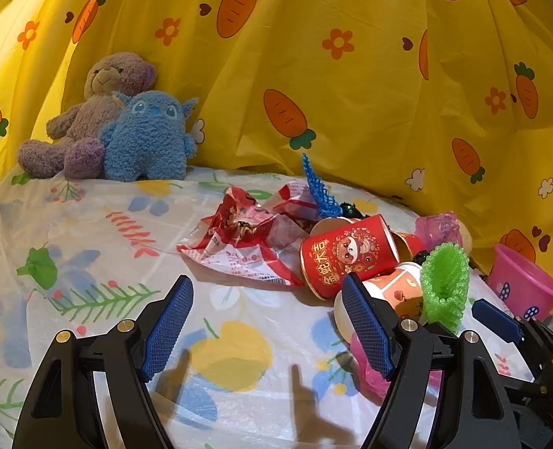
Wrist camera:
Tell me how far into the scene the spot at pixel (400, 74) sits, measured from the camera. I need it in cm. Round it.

~39 centimetres

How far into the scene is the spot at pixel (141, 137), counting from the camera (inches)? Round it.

~14 inches

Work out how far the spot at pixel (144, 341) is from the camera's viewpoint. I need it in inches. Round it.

~3 inches

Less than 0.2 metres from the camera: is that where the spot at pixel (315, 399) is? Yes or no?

yes

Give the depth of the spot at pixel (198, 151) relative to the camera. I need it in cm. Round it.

~49 centimetres

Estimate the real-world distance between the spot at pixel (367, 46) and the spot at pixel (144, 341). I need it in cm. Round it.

~59 centimetres

